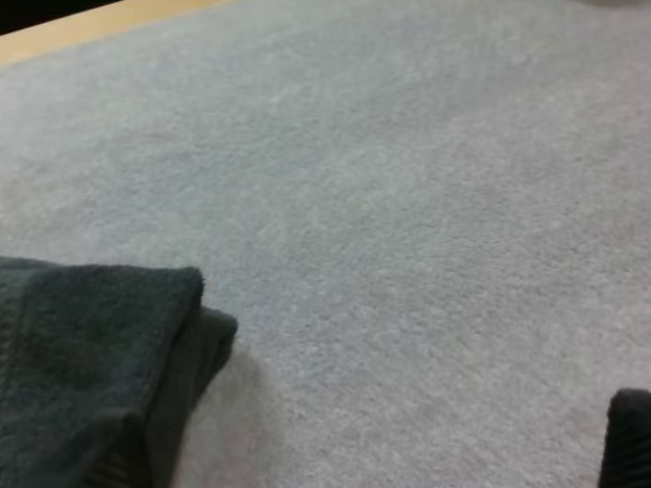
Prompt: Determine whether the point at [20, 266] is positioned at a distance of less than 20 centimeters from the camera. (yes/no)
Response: No.

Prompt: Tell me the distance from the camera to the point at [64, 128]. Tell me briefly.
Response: Estimated at 57.7 centimeters.

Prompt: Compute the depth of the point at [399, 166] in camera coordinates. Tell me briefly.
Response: I'd estimate 49.9 centimeters.

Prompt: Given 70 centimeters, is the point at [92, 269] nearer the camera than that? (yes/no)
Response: Yes.

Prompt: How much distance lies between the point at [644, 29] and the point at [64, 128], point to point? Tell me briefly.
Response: Estimated: 43.5 centimeters.

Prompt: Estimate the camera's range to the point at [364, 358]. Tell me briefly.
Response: Its depth is about 39.7 centimeters.

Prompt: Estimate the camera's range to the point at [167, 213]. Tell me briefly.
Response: It's about 49.7 centimeters away.

